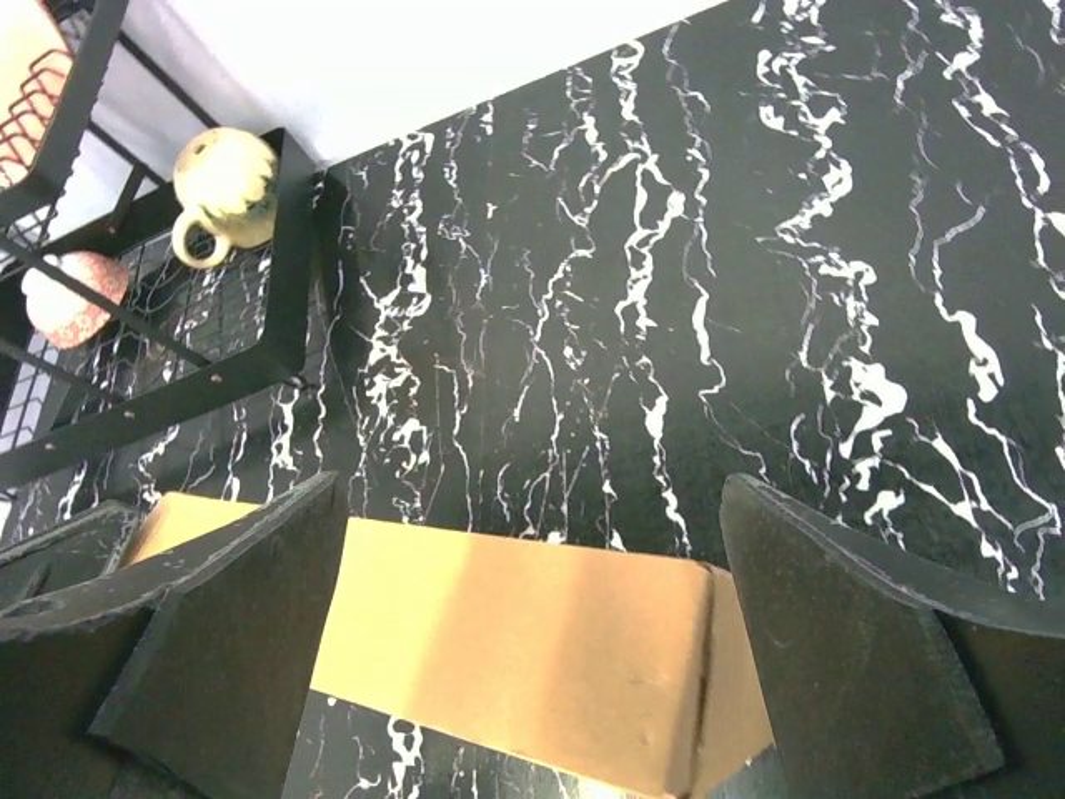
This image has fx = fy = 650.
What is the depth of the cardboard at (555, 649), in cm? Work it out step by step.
Actual size ≈ 5.8 cm
Opposite edges: (529, 760), (580, 548)
Size in the image = sqrt((580 - 529)^2 + (760 - 548)^2) = 218 px
Depth = focal length * actual size / size in the image = 650 * 5.8 / 218 = 17.3 cm
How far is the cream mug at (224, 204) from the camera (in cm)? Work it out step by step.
Actual size ≈ 12.1 cm
Opposite edges: (223, 259), (227, 128)
Size in the image = sqrt((227 - 223)^2 + (259 - 128)^2) = 131 px
Depth = focal length * actual size / size in the image = 650 * 12.1 / 131 = 60.0 cm
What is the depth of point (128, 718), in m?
0.071
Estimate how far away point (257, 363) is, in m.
0.519
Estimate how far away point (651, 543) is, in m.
0.383
